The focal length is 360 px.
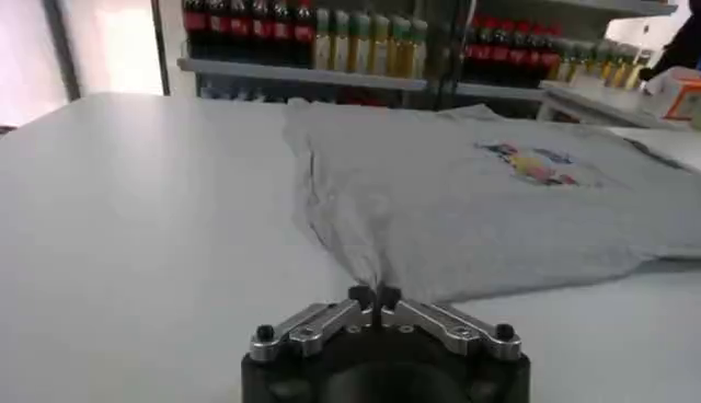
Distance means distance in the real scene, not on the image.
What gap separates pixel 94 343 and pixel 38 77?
7.401 ft

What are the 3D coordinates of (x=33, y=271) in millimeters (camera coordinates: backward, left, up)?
(-202, 179, -36)

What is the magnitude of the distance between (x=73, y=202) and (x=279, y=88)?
114.8 centimetres

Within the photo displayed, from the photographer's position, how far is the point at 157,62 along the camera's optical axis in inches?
70.71

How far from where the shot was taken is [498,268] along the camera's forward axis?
0.839 feet

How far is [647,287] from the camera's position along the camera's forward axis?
0.25 metres

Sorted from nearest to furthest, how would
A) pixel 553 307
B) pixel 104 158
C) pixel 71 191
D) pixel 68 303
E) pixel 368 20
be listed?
pixel 68 303 → pixel 553 307 → pixel 71 191 → pixel 104 158 → pixel 368 20

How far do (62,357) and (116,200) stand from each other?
0.449 ft

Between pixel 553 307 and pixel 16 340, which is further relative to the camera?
pixel 553 307

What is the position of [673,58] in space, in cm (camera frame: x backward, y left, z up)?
(-128.0, -114.4, 52.5)

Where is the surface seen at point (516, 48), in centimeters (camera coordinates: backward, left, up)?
(-131.7, -60.5, 57.8)

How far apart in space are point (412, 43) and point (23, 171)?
47.06 inches

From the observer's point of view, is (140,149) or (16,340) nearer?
(16,340)

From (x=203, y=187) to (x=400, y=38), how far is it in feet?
3.68

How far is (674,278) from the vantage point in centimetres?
26.7

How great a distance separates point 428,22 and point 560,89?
514mm

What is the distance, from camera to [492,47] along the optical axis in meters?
1.31

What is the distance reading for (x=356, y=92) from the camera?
1.38m

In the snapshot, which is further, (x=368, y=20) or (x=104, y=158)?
(x=368, y=20)

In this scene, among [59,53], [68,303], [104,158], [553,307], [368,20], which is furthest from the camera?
[59,53]

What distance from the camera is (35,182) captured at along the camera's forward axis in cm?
27.7

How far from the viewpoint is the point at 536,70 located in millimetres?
1345

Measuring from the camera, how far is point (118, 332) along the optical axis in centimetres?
17.4
